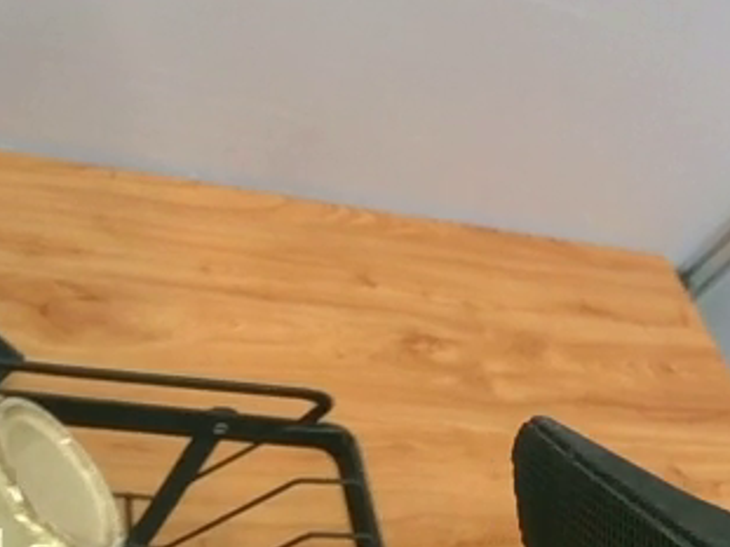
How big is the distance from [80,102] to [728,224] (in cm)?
69.0

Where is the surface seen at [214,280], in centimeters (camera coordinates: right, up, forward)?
(-11.9, -0.6, 78.2)

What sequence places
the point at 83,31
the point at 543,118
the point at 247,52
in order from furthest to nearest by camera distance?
the point at 543,118 → the point at 247,52 → the point at 83,31

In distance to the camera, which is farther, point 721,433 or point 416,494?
point 721,433

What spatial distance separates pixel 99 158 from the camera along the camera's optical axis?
0.80 metres

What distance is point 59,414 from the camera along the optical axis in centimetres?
35.2

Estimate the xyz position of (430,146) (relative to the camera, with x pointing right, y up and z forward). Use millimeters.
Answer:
(52, 109, 898)

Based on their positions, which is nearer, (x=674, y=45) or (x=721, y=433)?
(x=674, y=45)

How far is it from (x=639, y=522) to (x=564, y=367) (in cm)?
82.7

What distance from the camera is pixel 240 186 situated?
867 mm

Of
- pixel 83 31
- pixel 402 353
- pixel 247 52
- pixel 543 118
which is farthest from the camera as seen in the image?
pixel 543 118

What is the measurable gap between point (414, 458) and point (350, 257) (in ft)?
0.65

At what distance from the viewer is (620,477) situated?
0.12m

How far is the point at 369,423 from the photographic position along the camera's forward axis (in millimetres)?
763

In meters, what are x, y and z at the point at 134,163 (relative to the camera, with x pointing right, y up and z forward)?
(-0.189, 0.090, 0.812)

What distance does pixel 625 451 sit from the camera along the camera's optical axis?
0.89 m

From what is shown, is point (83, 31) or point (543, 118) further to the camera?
point (543, 118)

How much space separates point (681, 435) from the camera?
3.065ft

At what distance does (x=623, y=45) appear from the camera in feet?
2.85

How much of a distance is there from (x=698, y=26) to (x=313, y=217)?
34.8 cm

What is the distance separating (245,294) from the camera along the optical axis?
78.7cm

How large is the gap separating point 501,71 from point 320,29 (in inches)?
6.56

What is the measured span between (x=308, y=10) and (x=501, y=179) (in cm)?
28.5
